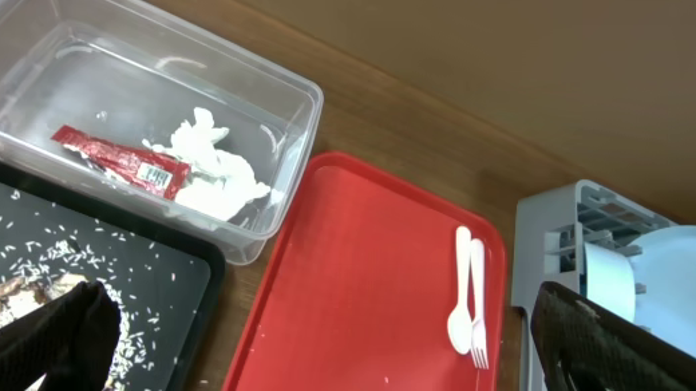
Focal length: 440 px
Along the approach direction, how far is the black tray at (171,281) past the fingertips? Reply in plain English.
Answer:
The black tray at (171,281) is 265 mm ahead.
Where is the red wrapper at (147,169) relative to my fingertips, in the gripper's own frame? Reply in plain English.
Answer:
Go 182 mm to the left, 140 mm down and 318 mm forward.
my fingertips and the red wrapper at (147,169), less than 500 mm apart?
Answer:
Yep.
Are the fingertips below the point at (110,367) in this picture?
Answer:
Nope.
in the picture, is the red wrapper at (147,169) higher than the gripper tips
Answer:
Yep.
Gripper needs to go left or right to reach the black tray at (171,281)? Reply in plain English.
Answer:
Should be left.
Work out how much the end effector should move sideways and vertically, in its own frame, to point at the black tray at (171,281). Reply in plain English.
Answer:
In gripper coordinates, pointing the fingers straight at the black tray at (171,281) calls for a shift of 156 mm to the left and 241 mm down.
